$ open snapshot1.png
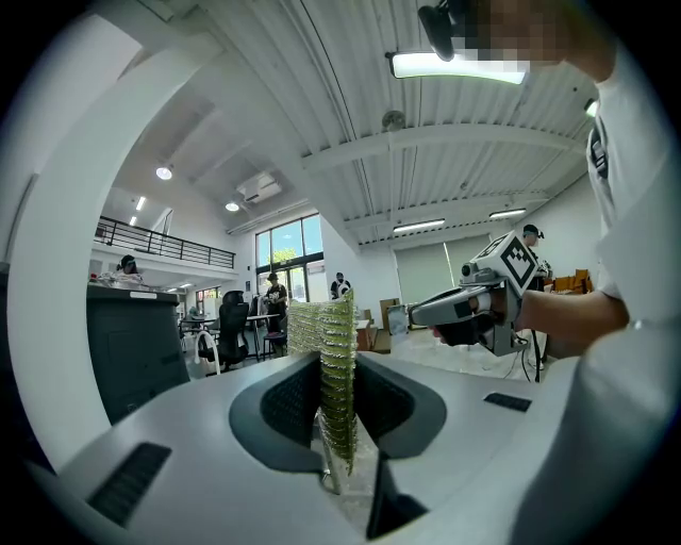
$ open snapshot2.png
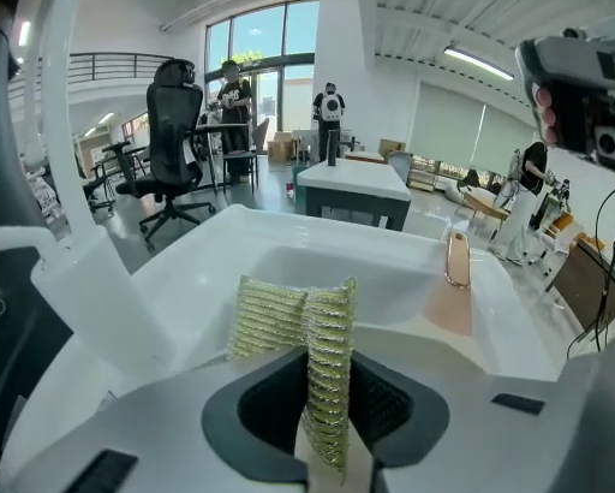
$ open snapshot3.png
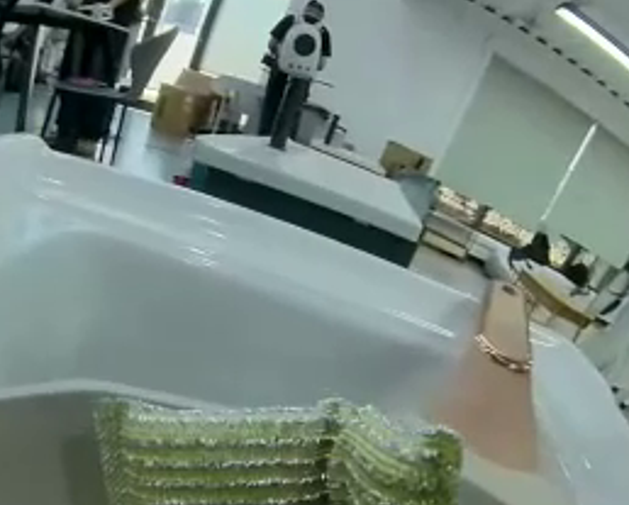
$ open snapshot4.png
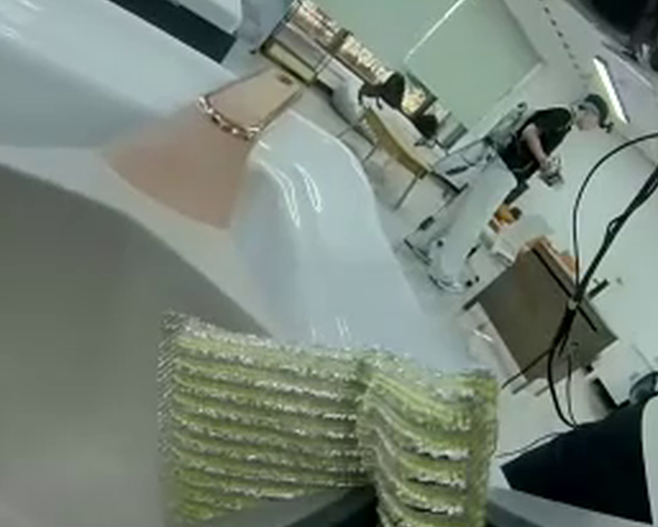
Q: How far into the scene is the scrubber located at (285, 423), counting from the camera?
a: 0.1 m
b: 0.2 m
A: a
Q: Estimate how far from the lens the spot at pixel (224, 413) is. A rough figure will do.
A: 0.1 m
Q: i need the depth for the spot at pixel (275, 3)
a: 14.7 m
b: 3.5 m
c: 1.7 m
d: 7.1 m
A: b
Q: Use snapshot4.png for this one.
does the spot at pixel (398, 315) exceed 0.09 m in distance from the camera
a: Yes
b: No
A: a
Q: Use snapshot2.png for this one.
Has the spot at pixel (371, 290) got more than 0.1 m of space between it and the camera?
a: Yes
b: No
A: a
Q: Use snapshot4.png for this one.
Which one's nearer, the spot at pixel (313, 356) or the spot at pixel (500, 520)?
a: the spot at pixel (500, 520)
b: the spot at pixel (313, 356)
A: a
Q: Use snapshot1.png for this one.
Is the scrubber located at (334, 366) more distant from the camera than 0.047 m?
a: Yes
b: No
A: a
